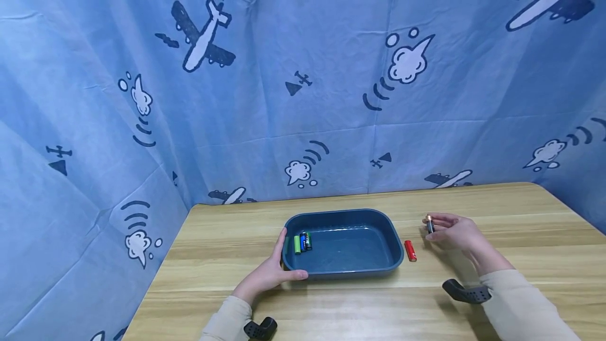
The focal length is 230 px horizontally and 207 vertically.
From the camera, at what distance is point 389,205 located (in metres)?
0.622

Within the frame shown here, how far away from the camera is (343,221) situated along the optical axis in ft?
1.867

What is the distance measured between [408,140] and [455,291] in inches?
13.99

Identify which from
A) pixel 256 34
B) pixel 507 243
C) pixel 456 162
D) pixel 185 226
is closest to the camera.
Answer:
pixel 256 34

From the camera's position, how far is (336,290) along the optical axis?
0.461m

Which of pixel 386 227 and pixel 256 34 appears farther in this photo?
pixel 386 227

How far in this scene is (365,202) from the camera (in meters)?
0.637

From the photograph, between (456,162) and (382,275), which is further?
(456,162)

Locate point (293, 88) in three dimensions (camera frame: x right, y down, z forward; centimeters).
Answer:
(-0.2, -19.8, 49.2)

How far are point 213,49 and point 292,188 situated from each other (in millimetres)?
420

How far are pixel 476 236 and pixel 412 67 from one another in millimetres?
371

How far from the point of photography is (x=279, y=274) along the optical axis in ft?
1.412

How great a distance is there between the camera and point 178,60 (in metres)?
0.468

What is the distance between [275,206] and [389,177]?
0.342m

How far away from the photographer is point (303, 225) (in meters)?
0.581

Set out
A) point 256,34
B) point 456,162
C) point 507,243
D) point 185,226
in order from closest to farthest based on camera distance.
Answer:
1. point 256,34
2. point 507,243
3. point 456,162
4. point 185,226

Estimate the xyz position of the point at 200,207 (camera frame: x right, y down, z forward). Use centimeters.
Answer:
(-30.0, 13.3, 72.4)

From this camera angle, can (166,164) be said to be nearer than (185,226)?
Yes

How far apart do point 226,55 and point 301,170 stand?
0.346 metres

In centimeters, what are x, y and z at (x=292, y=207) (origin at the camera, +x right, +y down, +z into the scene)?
(-0.3, 12.2, 67.1)

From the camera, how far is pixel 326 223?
578 mm

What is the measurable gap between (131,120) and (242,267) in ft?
1.437

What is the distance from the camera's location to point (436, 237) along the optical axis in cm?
46.5
